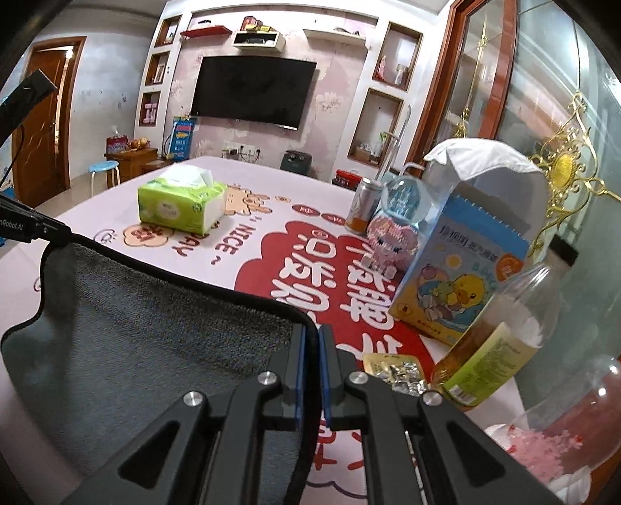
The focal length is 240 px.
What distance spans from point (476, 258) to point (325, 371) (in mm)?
236

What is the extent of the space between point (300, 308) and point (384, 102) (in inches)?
78.57

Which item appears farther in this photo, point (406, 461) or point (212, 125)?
point (212, 125)

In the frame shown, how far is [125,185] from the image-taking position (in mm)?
460

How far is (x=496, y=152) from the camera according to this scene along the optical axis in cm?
29.5

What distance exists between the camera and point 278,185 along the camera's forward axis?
66.1cm

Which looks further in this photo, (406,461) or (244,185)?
(244,185)

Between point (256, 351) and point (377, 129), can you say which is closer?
point (256, 351)

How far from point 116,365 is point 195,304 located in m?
0.078

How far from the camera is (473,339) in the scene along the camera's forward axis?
174 mm

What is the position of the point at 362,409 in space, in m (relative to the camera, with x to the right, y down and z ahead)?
(0.016, 0.047, 0.061)

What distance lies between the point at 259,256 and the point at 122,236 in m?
0.232

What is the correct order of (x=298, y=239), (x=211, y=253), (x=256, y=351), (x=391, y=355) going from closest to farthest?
(x=256, y=351)
(x=391, y=355)
(x=211, y=253)
(x=298, y=239)

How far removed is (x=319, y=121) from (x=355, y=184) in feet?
2.310

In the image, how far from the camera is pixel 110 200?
1.249 ft

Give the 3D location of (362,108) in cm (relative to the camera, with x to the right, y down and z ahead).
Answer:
(42.3, -118.5, 169.0)

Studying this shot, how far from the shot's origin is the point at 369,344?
0.830 ft

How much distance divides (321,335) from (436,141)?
1.413m

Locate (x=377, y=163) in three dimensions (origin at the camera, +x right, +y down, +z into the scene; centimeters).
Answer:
(55.1, -74.1, 185.1)

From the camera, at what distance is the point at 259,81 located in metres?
1.657

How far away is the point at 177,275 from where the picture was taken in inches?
5.96

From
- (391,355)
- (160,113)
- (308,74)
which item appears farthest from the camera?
(160,113)

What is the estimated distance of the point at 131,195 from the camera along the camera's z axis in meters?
0.420
